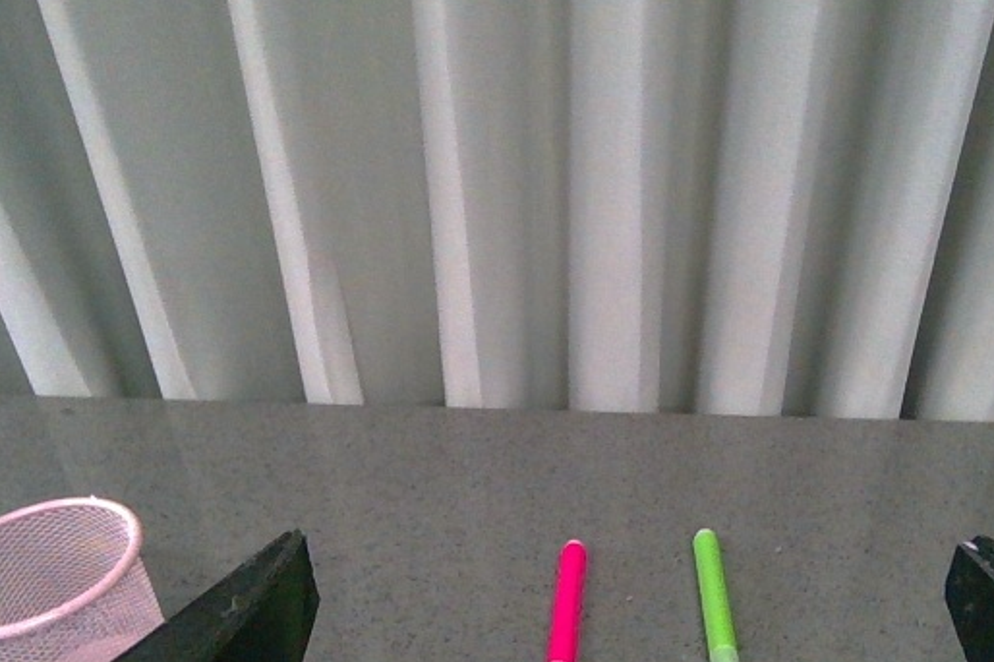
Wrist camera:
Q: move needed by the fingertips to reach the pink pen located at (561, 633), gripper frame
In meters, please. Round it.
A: 0.01 to the left, 0.26 down, 0.22 forward
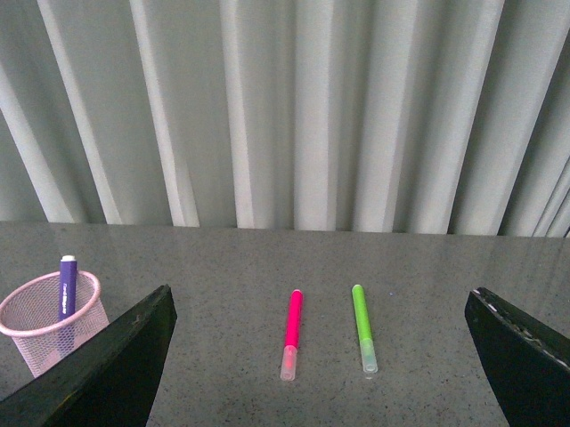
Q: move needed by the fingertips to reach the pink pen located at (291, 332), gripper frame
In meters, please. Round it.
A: 0.00 to the left, 0.26 down, 0.22 forward
